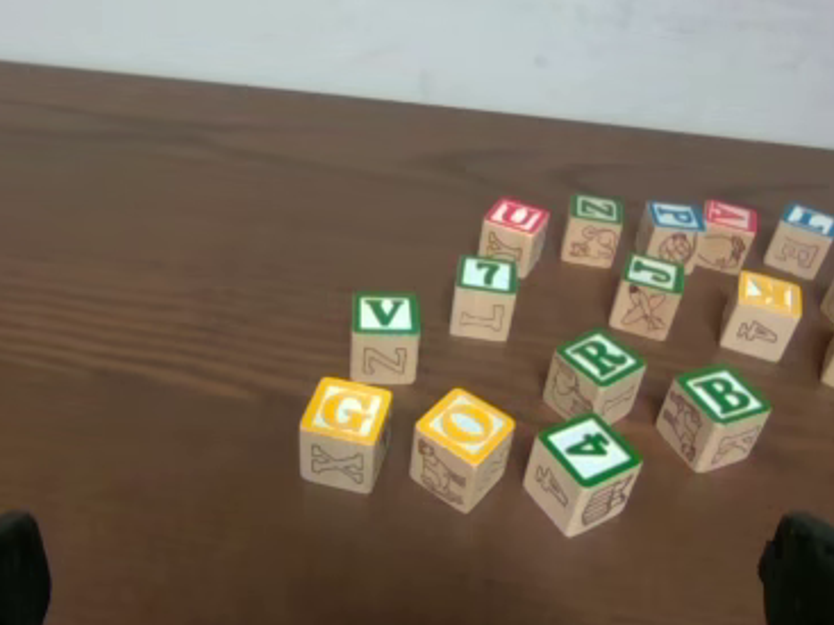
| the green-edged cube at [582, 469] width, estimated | 4 centimeters. |
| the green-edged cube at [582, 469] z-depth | 27 centimeters. |
